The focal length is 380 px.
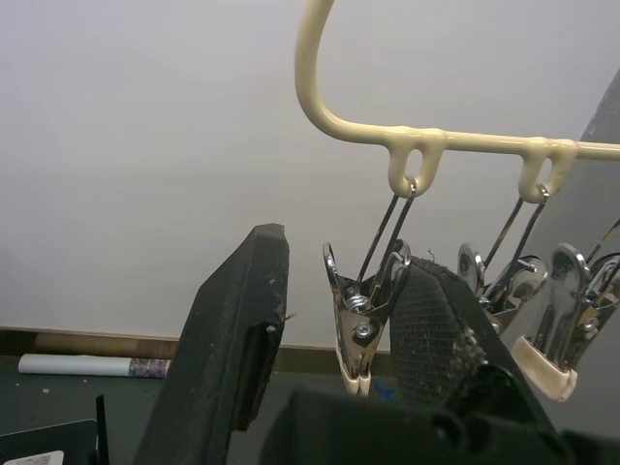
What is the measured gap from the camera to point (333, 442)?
4.2 cm

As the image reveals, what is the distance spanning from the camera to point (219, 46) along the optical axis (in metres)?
0.489

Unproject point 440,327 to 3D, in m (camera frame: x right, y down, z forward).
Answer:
(0.025, 0.018, 0.071)

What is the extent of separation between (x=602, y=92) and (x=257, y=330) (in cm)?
73.3

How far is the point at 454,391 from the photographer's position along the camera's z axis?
63 mm

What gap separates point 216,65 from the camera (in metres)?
0.500

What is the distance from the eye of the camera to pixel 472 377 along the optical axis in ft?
0.200

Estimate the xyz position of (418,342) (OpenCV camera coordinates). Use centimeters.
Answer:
(2.3, 2.3, 7.7)

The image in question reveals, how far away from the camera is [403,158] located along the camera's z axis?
0.483 feet

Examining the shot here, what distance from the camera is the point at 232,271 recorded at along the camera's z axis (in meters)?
0.074

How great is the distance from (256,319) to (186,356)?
0.012 meters

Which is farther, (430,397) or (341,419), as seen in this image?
(430,397)

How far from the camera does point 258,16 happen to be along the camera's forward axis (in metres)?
0.473

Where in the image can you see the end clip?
[360, 320]

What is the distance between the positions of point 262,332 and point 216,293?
0.039ft

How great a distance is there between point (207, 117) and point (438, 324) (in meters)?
0.520

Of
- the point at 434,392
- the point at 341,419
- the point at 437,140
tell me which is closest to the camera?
the point at 341,419

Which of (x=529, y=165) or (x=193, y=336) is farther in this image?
(x=529, y=165)
